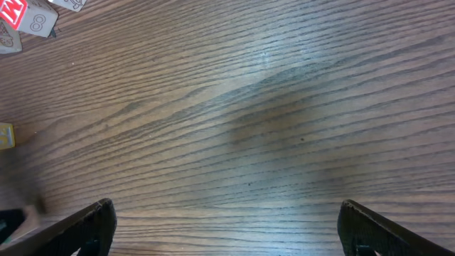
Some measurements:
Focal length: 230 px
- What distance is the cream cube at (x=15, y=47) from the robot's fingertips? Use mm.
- 311 mm
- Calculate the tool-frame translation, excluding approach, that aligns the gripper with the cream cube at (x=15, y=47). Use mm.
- 237 mm left and 46 mm up
